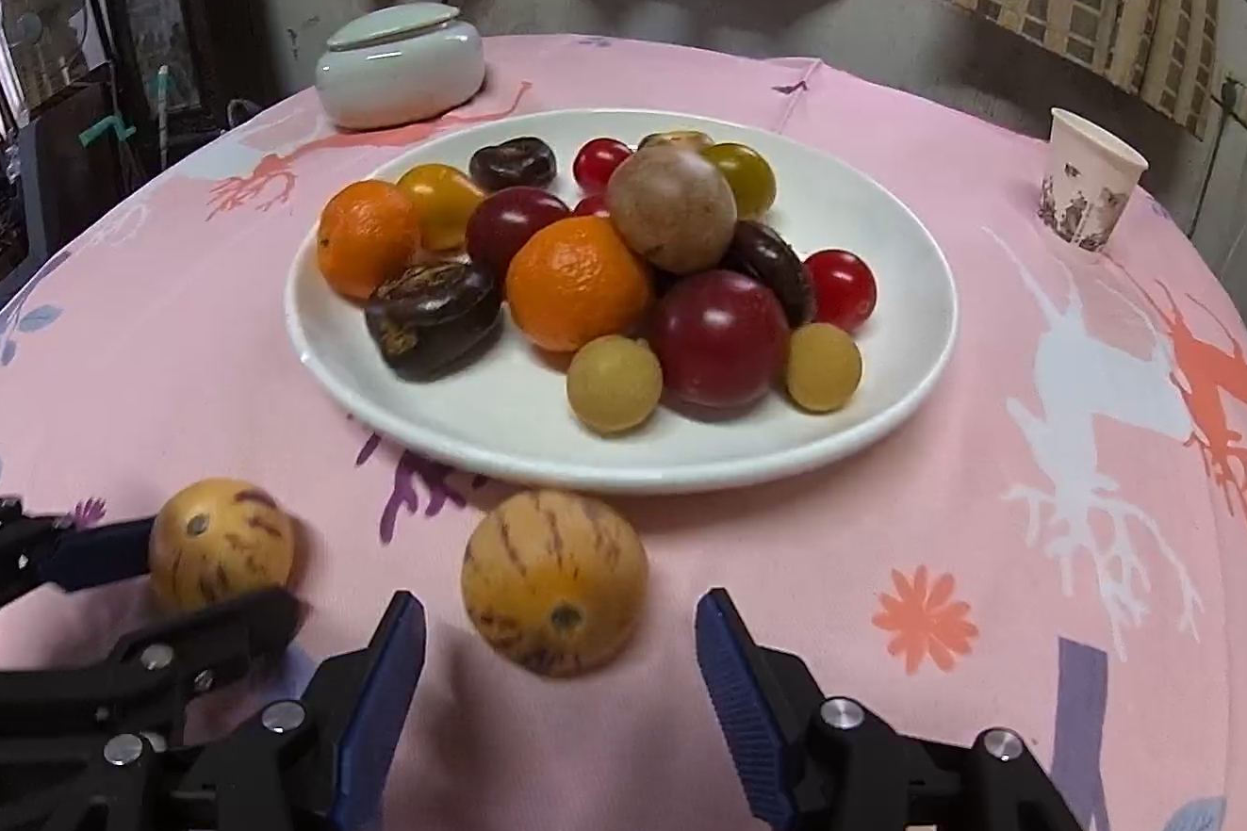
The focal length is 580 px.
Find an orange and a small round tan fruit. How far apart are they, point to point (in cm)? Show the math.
Orange: pixel (579, 285), depth ≈ 16.3 cm
Small round tan fruit: pixel (825, 366), depth ≈ 15.5 cm
Difference in the image plane ≈ 7.5 cm
Depth difference = 16.3 − 15.5 = 0.8 cm
Straight-line distance = √(difference in the image plane² + depth difference²) = √(7.5² + 0.8²) = 7.5 cm
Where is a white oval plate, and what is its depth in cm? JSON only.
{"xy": [500, 416], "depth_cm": 17.7}
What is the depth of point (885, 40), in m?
0.642
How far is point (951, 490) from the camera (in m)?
0.157
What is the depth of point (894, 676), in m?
0.125
